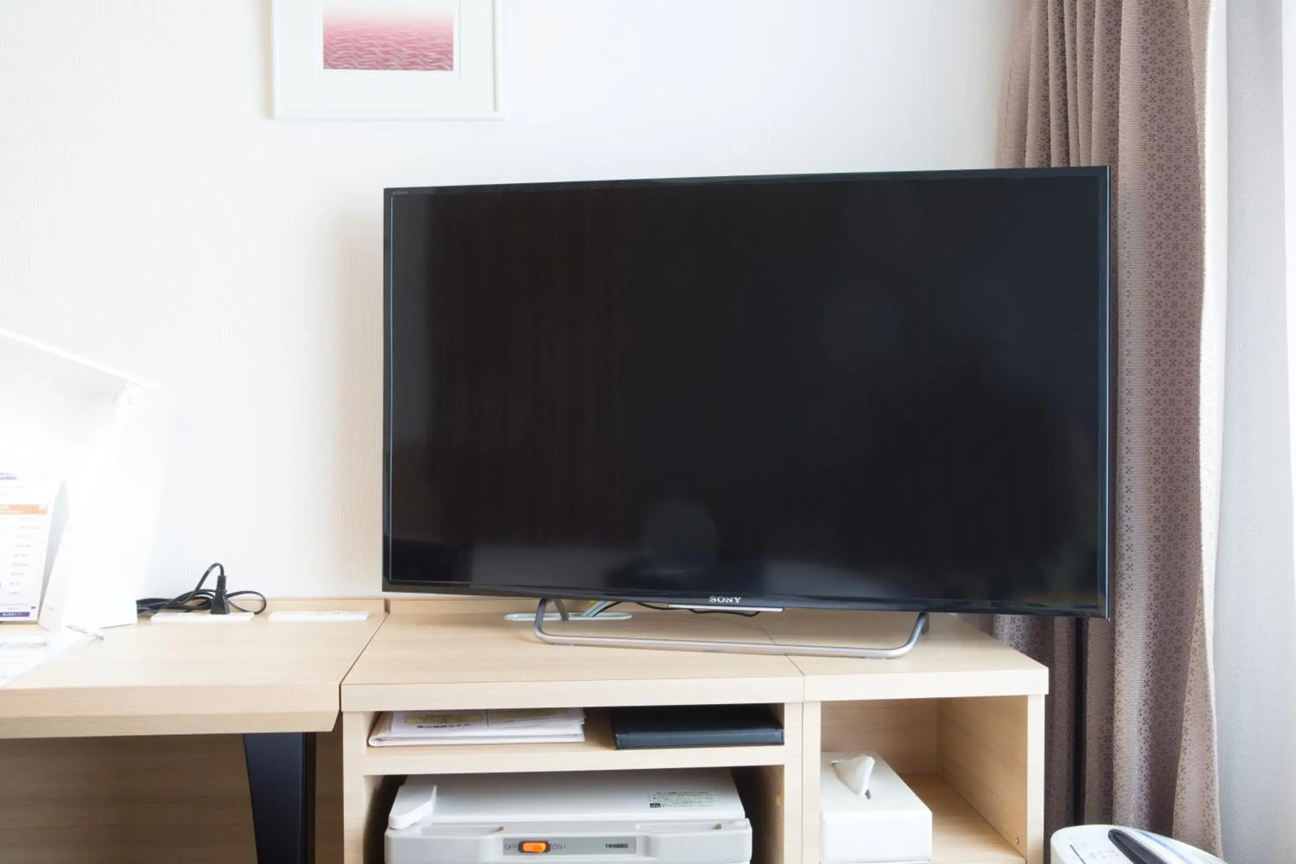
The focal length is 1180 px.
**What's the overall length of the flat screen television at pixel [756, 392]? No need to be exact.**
Approximately 1.0 m

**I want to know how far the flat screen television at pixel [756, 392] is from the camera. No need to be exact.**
Approximately 1.7 m

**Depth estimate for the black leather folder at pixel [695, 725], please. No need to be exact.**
Approximately 1.5 m

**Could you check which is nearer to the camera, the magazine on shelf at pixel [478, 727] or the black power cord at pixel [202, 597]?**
The magazine on shelf

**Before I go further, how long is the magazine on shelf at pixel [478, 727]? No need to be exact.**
Approximately 0.3 m

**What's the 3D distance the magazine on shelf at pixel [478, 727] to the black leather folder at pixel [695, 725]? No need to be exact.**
Approximately 0.3 m

